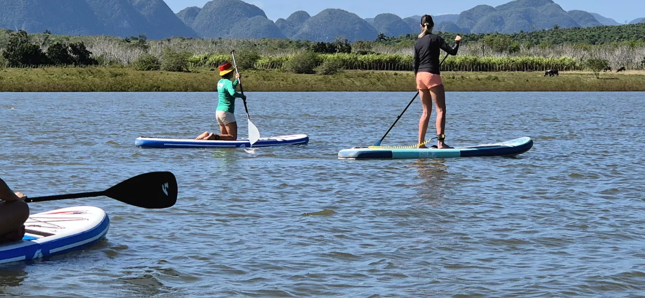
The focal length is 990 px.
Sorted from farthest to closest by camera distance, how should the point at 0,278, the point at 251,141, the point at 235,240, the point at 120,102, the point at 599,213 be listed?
the point at 120,102, the point at 251,141, the point at 599,213, the point at 235,240, the point at 0,278

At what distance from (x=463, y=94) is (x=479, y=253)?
6644 cm

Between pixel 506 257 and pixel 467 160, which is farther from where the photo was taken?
pixel 467 160

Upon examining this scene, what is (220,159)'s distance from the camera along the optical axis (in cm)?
1878

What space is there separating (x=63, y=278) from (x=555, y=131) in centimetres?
2255

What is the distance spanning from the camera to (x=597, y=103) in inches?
2218

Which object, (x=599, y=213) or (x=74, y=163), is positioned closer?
(x=599, y=213)

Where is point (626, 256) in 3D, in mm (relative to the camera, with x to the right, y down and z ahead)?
(2814, 996, 9105)

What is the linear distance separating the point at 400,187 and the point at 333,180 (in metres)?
1.29

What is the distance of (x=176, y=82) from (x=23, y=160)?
58180 mm

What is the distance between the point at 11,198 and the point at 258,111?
3561cm

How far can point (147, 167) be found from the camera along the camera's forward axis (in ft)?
57.0

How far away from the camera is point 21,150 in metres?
21.1

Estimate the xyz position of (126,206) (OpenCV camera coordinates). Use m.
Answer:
(-2.46, 0.72, 12.49)

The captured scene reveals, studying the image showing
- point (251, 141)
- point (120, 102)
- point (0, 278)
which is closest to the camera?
point (0, 278)

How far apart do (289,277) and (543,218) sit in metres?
4.19

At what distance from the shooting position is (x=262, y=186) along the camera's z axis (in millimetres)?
14539

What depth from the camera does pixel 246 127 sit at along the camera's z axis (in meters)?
29.6

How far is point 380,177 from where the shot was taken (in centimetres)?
1560

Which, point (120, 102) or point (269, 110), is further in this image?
point (120, 102)

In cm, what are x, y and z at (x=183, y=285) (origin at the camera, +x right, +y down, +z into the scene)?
(-113, 111, 810)

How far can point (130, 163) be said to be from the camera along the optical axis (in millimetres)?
18340

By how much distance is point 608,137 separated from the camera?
86.1 feet
